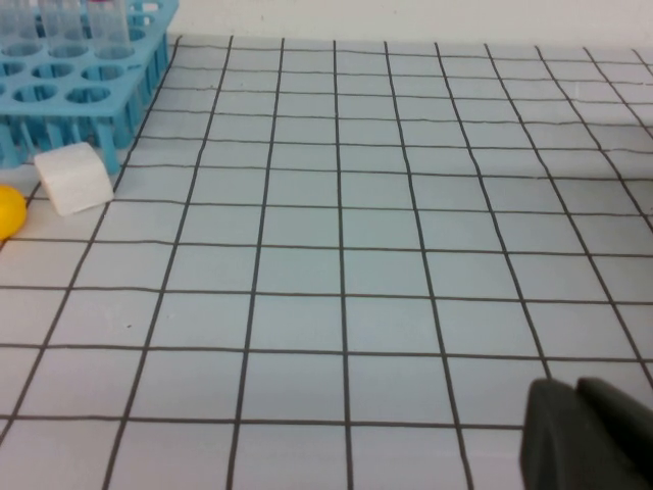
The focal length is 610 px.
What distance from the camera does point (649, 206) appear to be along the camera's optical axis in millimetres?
393

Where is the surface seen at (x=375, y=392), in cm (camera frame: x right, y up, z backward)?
(2.5, -6.1, -27.3)

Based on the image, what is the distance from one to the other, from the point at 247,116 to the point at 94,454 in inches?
10.95

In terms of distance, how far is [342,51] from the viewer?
0.55 m

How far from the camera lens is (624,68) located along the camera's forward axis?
549mm

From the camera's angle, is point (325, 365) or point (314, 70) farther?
point (314, 70)

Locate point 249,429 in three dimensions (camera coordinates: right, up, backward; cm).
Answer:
(-2.9, -7.3, -25.5)

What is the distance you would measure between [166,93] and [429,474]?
34.7 centimetres

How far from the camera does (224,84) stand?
489 mm

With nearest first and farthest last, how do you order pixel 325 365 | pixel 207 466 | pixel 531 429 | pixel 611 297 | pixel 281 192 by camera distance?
pixel 531 429, pixel 207 466, pixel 325 365, pixel 611 297, pixel 281 192

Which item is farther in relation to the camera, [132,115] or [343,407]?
[132,115]

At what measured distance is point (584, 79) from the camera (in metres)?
0.53

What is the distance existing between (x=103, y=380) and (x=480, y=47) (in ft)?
1.49

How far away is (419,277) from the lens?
33.2cm

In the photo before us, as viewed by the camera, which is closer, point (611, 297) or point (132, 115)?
point (611, 297)

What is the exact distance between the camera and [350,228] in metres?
0.36

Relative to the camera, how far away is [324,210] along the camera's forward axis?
372 mm

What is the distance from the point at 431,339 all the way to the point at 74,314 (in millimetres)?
171

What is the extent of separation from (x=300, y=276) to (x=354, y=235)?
47mm

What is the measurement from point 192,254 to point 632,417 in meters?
0.27

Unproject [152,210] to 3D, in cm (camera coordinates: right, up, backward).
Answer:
(-9.7, 2.5, -36.1)

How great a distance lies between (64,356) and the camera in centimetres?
27.8

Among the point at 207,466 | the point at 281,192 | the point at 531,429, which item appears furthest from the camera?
the point at 281,192
